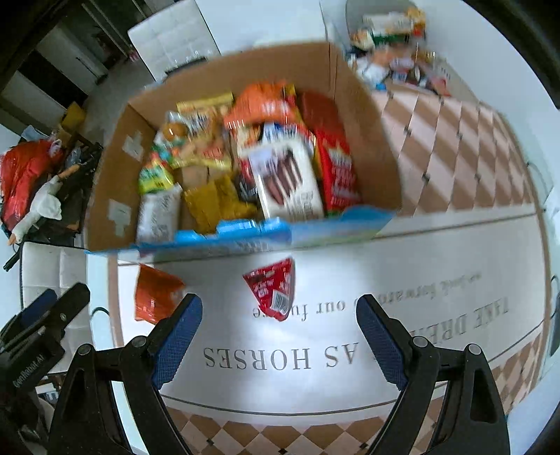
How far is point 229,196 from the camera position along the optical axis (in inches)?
10.05

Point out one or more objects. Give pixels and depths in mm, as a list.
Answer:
- open cardboard box (116,182): 243 mm
- red snack pack (274,290): 235 mm
- orange snack bag (153,297): 241 mm

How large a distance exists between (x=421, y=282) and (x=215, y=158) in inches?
12.60

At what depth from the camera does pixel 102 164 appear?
0.215 m

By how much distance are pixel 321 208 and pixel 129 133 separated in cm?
32.2

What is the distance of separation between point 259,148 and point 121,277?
31.2 cm

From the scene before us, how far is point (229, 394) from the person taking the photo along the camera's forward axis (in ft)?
0.774

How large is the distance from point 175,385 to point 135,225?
25.6 centimetres

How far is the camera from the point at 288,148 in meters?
0.212

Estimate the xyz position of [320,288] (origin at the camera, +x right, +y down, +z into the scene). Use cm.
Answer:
(5.0, 5.9, 24.6)

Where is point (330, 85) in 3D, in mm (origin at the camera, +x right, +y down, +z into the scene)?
(80, -232, 262)

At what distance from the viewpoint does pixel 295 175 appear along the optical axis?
0.711 ft

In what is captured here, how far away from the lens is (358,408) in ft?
0.673

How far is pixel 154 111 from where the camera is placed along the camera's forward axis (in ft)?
0.897

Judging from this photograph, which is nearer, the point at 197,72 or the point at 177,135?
the point at 197,72

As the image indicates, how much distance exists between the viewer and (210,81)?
24.3 cm

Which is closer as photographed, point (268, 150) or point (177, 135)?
point (268, 150)
